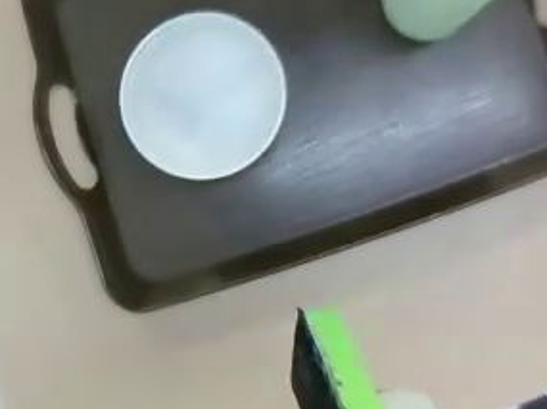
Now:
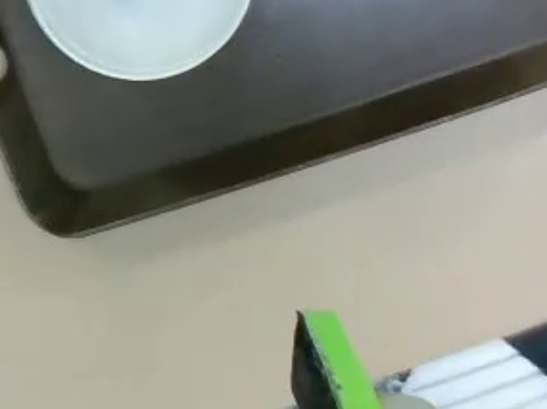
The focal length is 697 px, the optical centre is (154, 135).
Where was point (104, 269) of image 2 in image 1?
[163, 347]
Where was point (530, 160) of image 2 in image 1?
[510, 254]
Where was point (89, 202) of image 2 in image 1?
[155, 289]
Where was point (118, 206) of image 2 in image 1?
[178, 287]
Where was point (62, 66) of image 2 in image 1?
[141, 180]
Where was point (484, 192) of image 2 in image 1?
[473, 282]
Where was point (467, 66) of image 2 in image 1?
[451, 179]
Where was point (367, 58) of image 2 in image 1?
[373, 175]
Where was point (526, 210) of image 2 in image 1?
[510, 297]
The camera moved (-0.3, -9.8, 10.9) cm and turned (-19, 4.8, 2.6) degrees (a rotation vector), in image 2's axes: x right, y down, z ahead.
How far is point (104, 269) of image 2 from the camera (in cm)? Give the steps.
Same point in image 1: (163, 347)
Lens distortion: too large to triangulate
Depth by eye ≈ 42.5 cm
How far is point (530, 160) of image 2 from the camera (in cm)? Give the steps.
Same point in image 1: (510, 254)
Lens distortion: too large to triangulate
Depth by eye ≈ 37.8 cm
